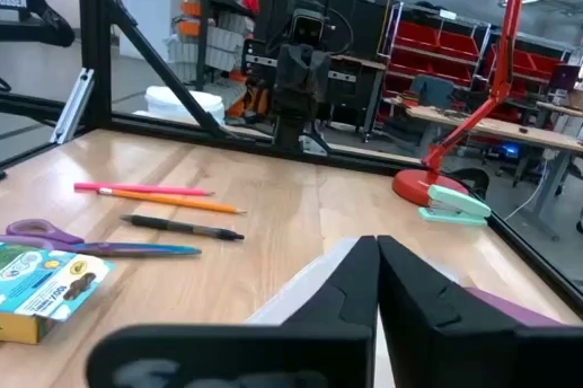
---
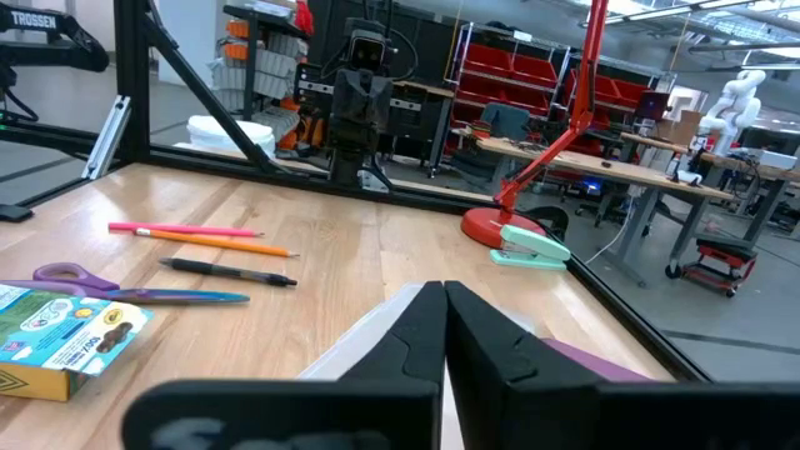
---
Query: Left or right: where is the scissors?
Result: left
